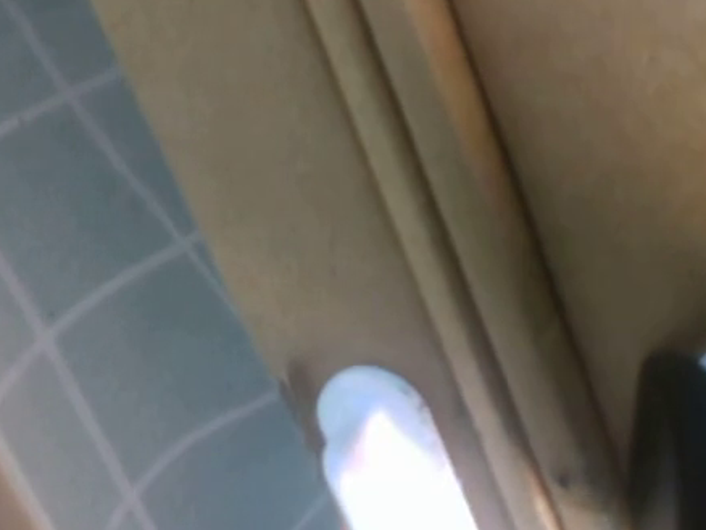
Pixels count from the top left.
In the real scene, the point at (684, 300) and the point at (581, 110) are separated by 2.4cm, point to point.
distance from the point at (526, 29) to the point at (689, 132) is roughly 2.0cm
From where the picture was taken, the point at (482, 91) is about 10.5cm away.
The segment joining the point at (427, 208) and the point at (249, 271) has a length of 2.7cm.
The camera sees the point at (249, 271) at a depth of 12.1cm.
